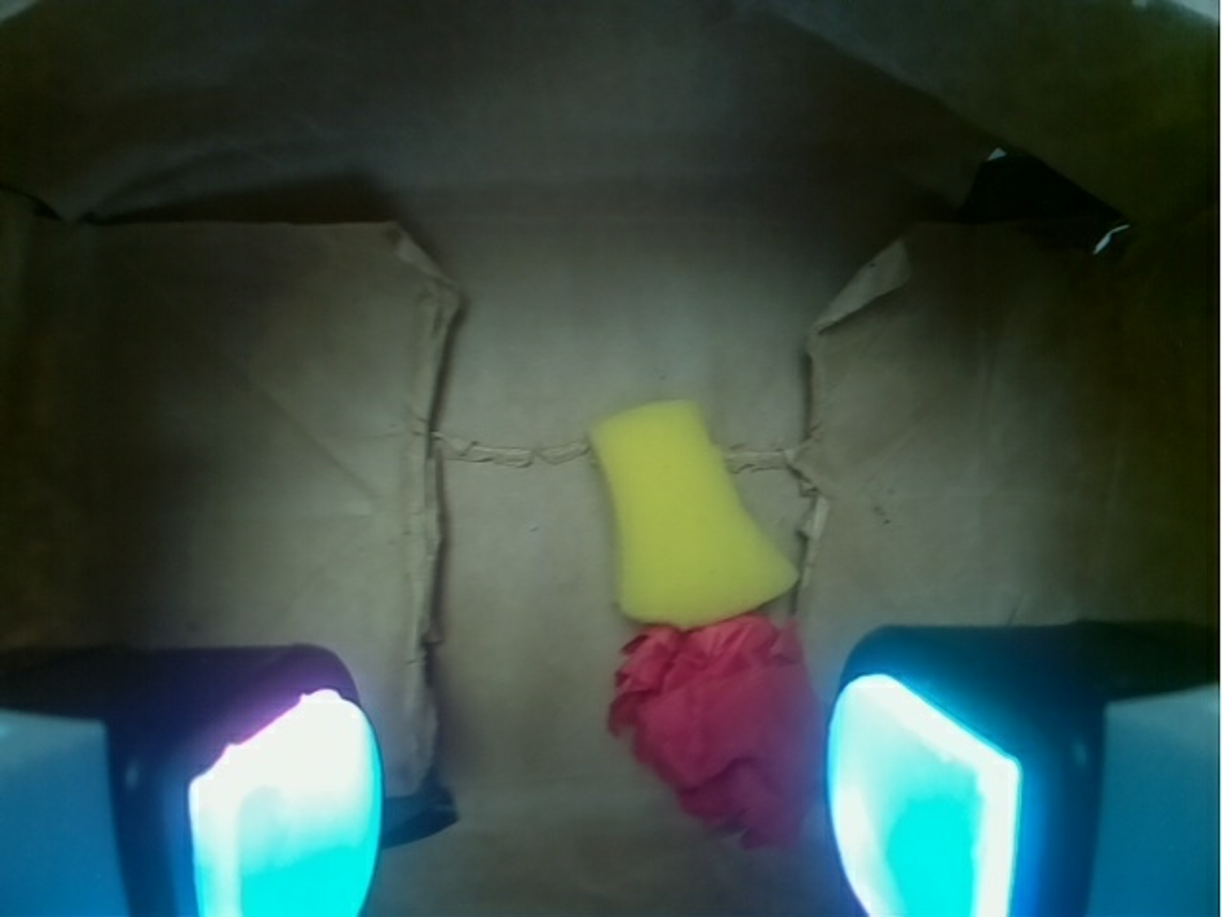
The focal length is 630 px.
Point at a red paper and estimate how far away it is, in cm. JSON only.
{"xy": [718, 705], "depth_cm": 13.2}
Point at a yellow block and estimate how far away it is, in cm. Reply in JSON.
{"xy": [697, 562], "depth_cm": 14.3}
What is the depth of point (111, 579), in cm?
15.4
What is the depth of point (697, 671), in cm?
14.3
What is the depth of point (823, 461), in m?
0.167
